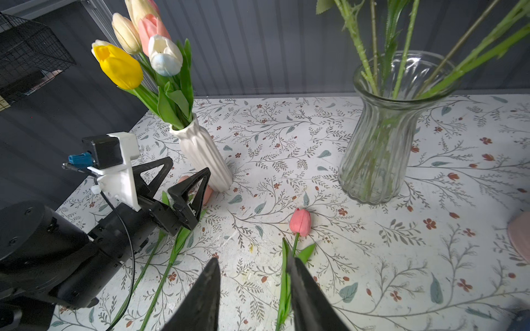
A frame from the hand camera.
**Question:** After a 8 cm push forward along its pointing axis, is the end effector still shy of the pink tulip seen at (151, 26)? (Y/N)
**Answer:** Y

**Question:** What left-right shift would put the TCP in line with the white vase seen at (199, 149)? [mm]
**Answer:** left: 107

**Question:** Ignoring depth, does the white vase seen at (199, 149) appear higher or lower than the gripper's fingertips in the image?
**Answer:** higher

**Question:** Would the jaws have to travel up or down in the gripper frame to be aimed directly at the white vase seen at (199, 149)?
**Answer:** down

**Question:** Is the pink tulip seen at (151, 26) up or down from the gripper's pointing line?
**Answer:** up

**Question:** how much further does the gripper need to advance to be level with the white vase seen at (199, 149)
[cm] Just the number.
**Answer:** 25

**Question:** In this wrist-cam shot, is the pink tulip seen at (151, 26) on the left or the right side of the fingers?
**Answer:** left

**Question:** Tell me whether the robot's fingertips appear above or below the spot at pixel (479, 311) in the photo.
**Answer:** above

